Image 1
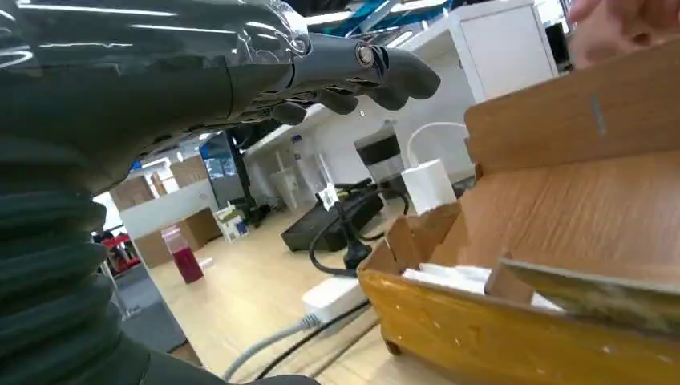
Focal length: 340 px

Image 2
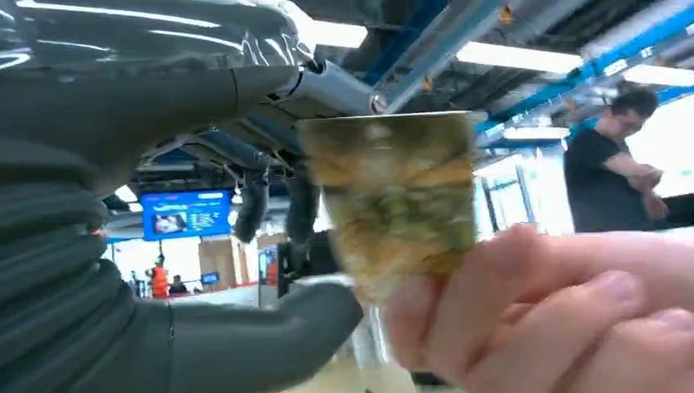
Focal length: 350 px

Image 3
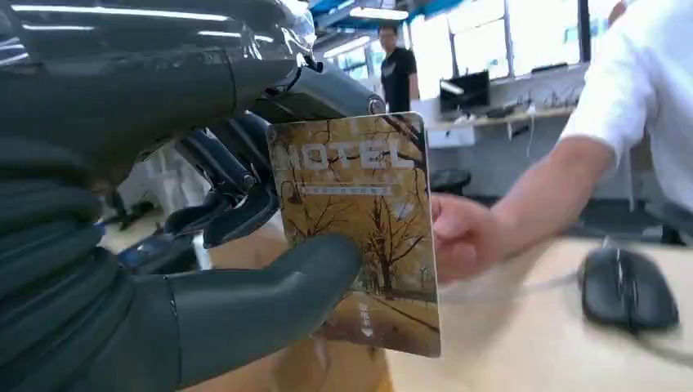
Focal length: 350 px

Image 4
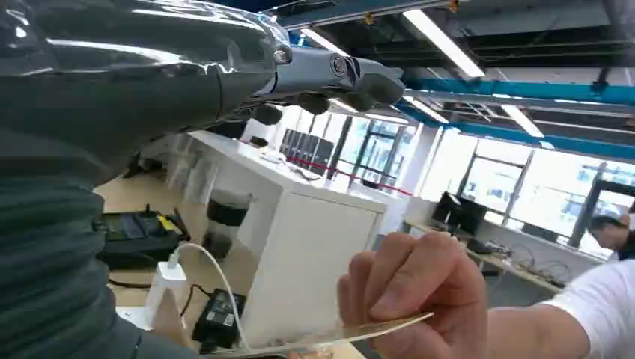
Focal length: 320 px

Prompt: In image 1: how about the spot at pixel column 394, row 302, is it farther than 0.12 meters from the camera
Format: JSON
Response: {"result": true}

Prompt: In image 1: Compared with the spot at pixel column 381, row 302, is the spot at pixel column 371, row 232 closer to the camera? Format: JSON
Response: {"result": false}

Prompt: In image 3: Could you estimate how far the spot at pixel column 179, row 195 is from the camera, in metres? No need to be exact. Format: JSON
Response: {"result_m": 1.00}

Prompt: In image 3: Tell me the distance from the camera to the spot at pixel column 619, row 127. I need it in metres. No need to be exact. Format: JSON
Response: {"result_m": 0.43}

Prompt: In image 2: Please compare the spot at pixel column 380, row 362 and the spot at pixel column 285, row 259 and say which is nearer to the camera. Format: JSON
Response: {"result": "spot at pixel column 380, row 362"}

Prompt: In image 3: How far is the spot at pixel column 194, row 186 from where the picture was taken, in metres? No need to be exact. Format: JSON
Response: {"result_m": 0.96}

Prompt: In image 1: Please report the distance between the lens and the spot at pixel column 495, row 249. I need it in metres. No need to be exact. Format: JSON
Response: {"result_m": 0.19}

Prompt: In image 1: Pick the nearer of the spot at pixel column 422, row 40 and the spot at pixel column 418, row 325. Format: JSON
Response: {"result": "spot at pixel column 418, row 325"}

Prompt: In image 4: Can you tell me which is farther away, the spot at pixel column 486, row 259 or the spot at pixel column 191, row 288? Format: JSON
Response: {"result": "spot at pixel column 486, row 259"}

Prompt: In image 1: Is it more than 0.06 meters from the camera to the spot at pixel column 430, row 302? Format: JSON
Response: {"result": true}

